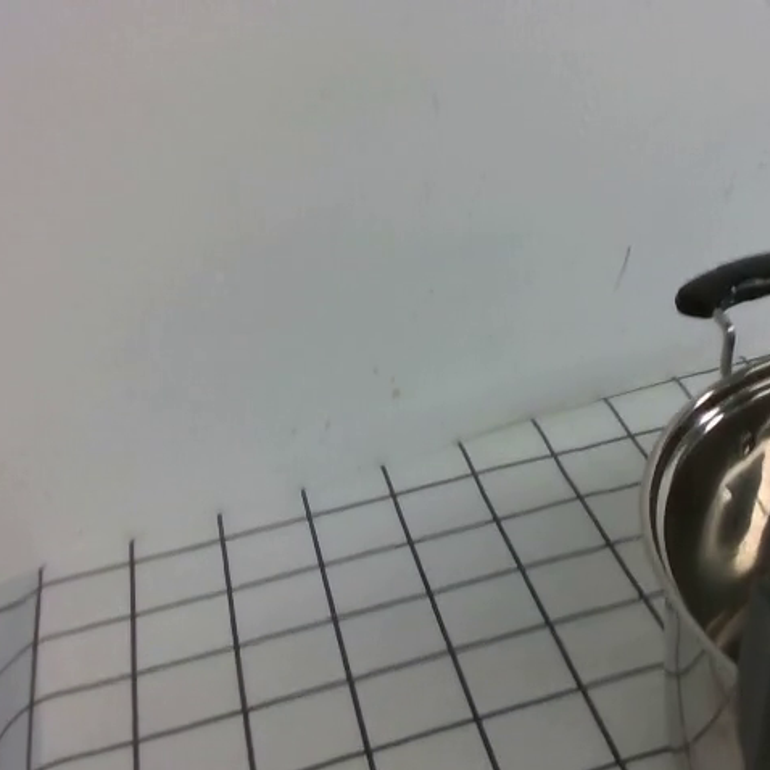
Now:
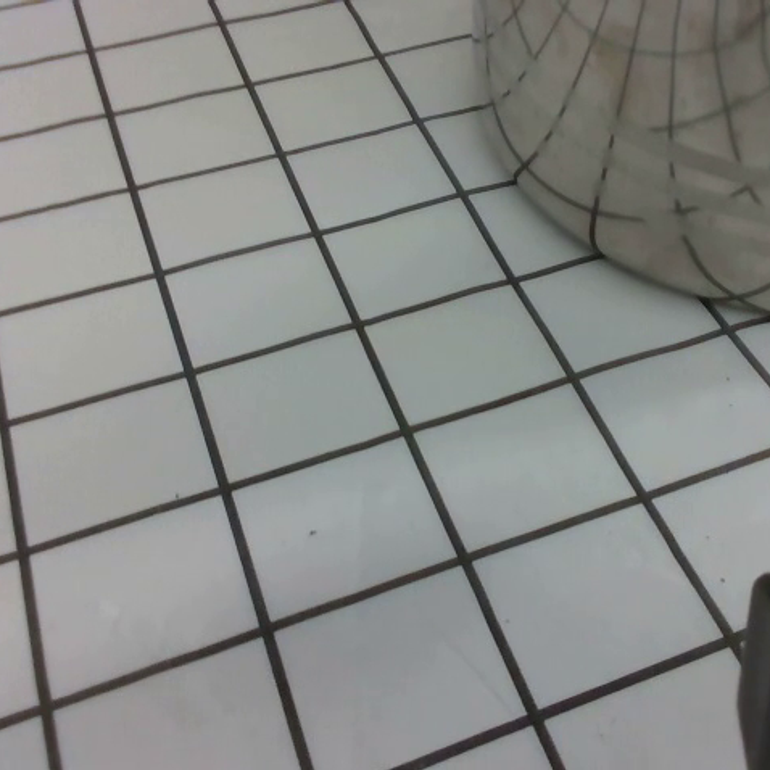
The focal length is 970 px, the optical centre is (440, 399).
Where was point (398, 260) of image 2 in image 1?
out of view
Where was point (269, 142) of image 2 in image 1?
out of view
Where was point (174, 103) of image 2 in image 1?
[418, 743]
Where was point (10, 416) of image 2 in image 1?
out of view
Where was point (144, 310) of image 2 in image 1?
out of view
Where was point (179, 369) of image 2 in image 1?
out of view
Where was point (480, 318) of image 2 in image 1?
out of view
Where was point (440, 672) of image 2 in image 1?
out of view
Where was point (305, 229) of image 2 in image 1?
out of view
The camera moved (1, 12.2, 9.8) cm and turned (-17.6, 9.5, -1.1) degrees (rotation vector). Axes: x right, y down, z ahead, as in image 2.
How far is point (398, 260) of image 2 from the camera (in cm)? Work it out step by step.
Match in image 1: out of view, so can't triangulate
Estimated depth ≈ 30.9 cm
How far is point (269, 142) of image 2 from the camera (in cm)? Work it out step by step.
Match in image 1: out of view, so can't triangulate
Estimated depth ≈ 34.3 cm
